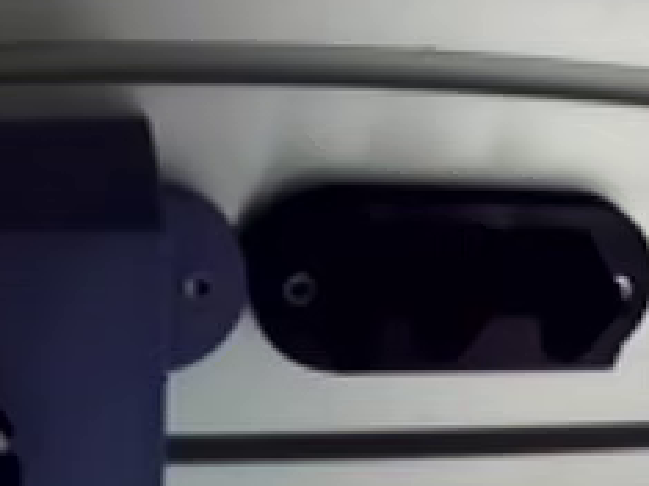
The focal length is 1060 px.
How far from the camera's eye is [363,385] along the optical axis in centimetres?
27.2

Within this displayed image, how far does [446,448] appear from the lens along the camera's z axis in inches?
11.27

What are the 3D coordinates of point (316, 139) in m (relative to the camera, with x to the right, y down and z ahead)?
(-0.002, -0.024, 0.244)

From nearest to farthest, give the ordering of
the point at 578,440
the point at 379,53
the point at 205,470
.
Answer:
1. the point at 379,53
2. the point at 205,470
3. the point at 578,440

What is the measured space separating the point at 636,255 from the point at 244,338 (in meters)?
0.101

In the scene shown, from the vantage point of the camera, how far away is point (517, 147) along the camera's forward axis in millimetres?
254

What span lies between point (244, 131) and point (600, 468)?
14.5cm

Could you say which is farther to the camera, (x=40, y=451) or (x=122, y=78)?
(x=122, y=78)

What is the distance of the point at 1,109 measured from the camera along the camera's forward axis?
22.7 cm

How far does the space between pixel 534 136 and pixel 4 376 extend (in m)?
0.141

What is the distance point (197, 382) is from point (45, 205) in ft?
0.306

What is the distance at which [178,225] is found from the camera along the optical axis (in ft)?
0.770

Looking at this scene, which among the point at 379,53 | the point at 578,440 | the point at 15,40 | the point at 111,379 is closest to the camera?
the point at 111,379

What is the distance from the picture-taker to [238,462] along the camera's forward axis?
273 mm

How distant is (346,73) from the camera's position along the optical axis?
246 mm

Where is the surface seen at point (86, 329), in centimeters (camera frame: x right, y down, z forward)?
(-4.0, 1.4, 17.4)

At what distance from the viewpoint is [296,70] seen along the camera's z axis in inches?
9.59

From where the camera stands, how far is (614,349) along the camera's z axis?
24.0 centimetres

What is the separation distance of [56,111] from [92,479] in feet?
0.286

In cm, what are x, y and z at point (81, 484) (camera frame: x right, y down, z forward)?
(-4.4, 4.4, 18.5)

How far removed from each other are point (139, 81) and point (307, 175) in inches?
1.75

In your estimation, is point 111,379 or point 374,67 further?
point 374,67

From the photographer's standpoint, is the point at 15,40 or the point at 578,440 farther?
the point at 578,440
